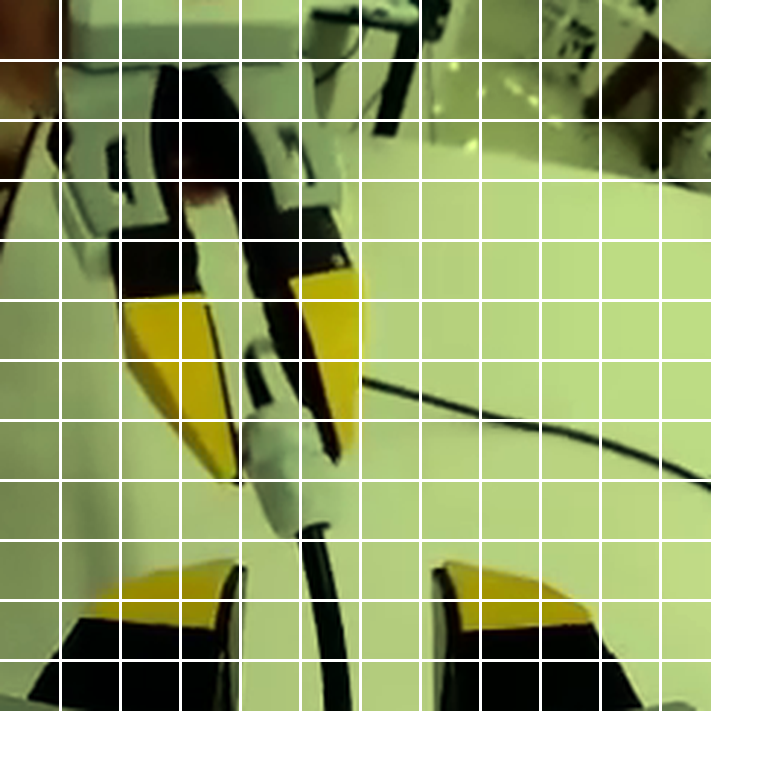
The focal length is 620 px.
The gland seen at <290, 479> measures 0.7 inches across.
